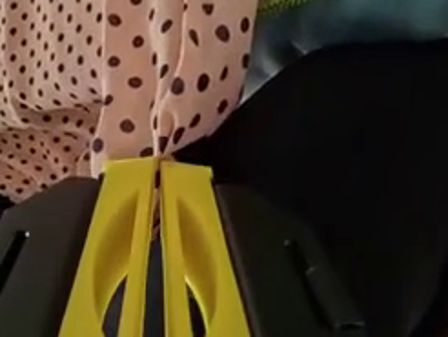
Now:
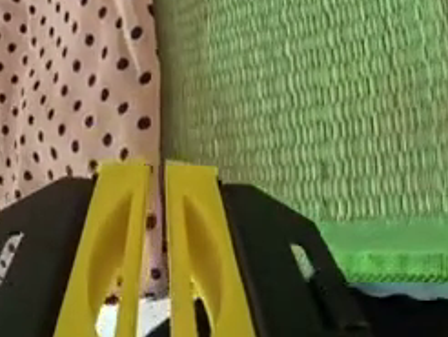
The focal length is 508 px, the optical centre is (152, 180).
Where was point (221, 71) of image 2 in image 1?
out of view
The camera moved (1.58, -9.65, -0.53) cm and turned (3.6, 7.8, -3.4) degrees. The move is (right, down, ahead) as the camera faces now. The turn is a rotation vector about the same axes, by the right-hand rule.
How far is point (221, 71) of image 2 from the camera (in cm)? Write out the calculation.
Match in image 1: out of view, so can't triangulate
Depth ≈ 22.4 cm
